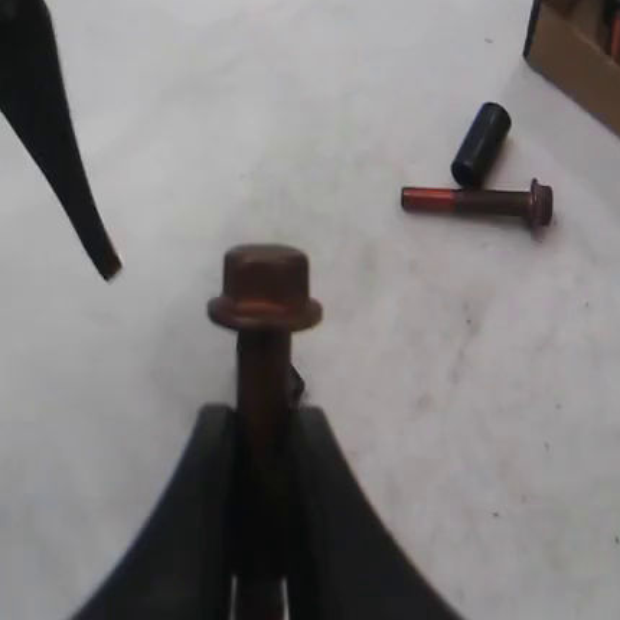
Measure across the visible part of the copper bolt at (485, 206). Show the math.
Actual size ≈ 6.3 cm
Edge pixels: (403, 206), (552, 206)
Size in pixels = 552 - 403 = 149 px
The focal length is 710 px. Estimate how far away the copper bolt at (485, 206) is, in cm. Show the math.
Distance = focal length × actual size / size in pixels = 710 × 6.3 / 149 = 30.0 cm
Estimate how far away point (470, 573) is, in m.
0.267
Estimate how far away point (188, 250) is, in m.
0.338
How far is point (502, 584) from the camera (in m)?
0.264
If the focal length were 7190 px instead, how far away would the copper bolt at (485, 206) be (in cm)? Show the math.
Distance = focal length × actual size / size in pixels = 7190 × 6.3 / 149 = 304.0 cm
